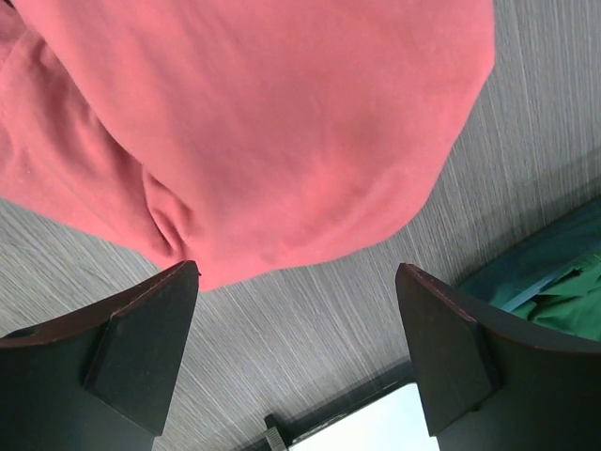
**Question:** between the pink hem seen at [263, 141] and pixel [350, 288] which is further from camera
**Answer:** Pixel [350, 288]

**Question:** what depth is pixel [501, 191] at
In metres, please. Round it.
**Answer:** 0.32 metres

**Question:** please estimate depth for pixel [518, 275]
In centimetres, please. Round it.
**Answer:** 30 centimetres

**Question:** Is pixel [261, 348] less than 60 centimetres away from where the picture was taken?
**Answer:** Yep

